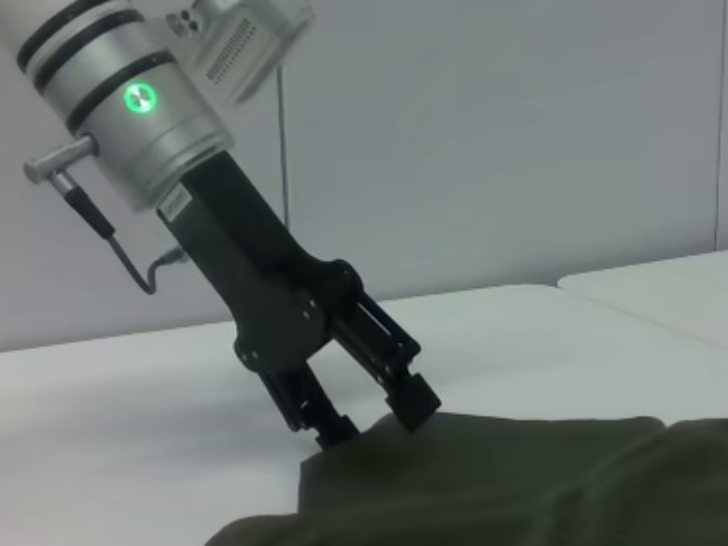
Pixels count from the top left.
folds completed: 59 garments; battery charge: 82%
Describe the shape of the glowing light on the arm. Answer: The light is a round ring.
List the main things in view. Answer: Robot arm, gripper, camera-like device, cable, dark cloth, white tabletop, wall panels
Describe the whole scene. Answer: A silver robot arm with a black two-fingered gripper reaches down from the upper left towards dark green fabric. The fabric lies on a white surface in the foreground, and plain grey panels stand behind it.
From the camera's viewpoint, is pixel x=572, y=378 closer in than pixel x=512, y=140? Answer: Yes.
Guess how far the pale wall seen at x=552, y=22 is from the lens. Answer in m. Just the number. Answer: 0.910
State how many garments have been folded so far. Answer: So far, 59 garments have been folded.
